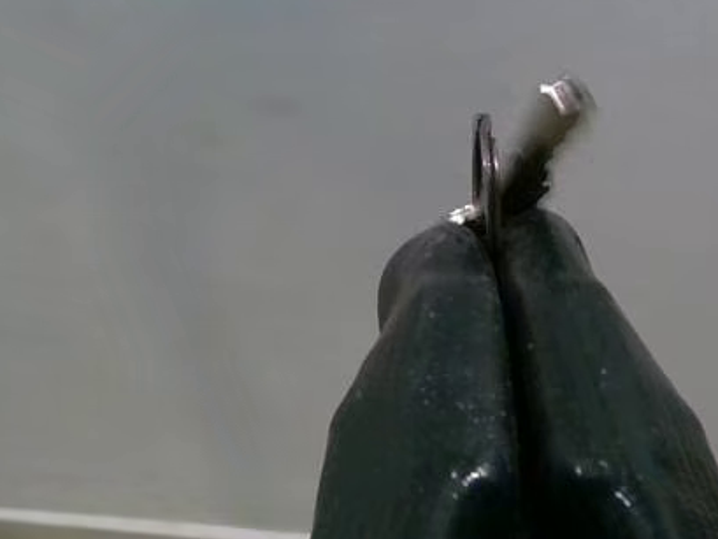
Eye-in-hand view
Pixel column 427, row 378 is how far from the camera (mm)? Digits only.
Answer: 63
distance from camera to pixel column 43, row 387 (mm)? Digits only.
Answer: 849
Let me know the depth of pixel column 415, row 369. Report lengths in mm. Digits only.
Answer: 64
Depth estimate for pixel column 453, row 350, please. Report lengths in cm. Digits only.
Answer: 6.5
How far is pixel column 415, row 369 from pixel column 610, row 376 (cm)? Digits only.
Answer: 1.7
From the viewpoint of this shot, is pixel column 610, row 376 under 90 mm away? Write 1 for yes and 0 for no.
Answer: 1
